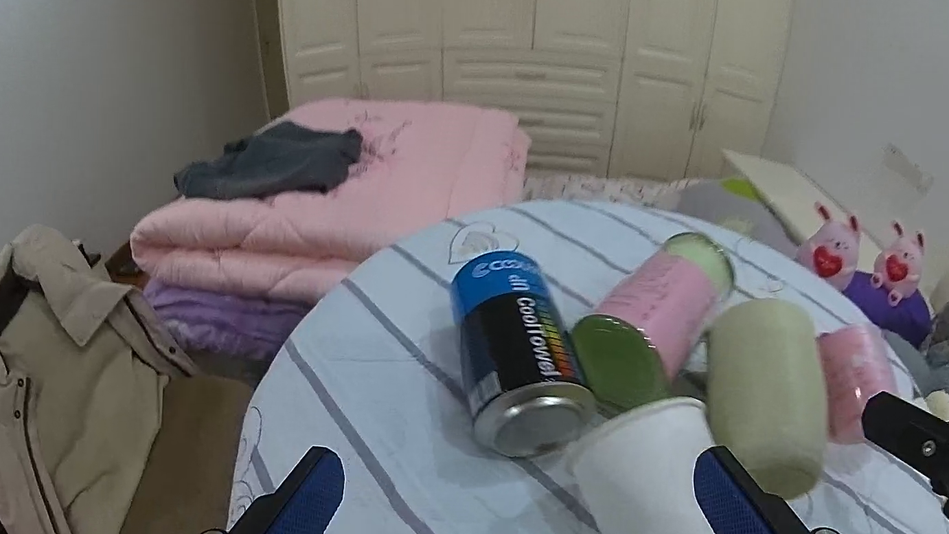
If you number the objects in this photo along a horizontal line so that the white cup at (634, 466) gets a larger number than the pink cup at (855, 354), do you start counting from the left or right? right
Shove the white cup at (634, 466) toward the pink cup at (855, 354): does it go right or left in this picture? right
